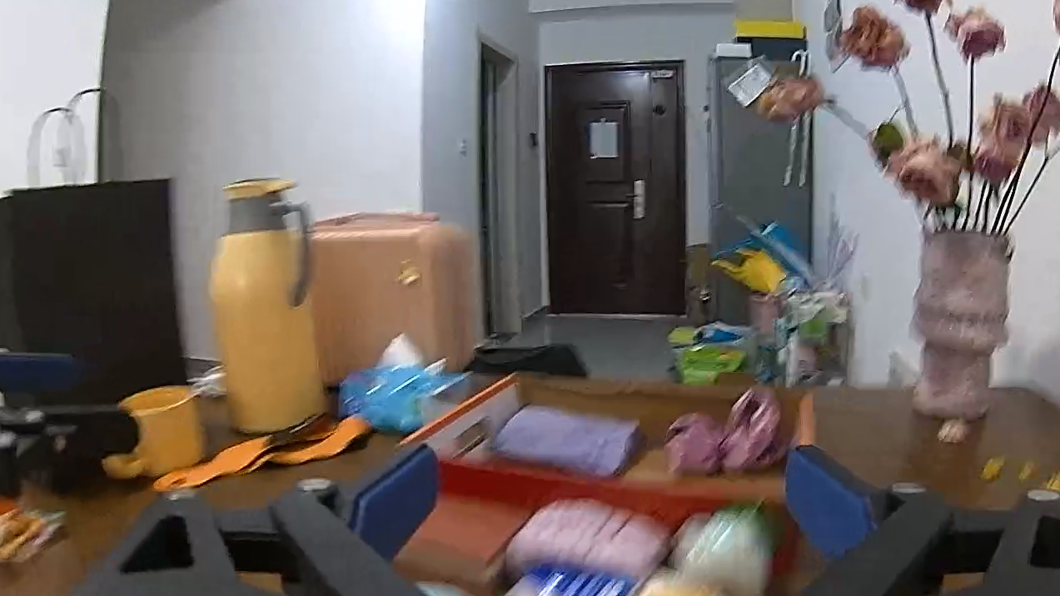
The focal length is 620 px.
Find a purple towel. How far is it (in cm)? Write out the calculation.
Pixel: (545, 436)
Endpoints: (500, 430), (633, 452)
Apparent size = sqrt((633 - 500)^2 + (452 - 430)^2) = 135 px
Actual size ≈ 14.2 cm
Depth = focal length * actual size / apparent size = 620 * 14.2 / 135 = 65.2 cm
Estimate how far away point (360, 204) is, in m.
3.054
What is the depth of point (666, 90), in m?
4.864
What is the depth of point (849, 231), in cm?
230.2
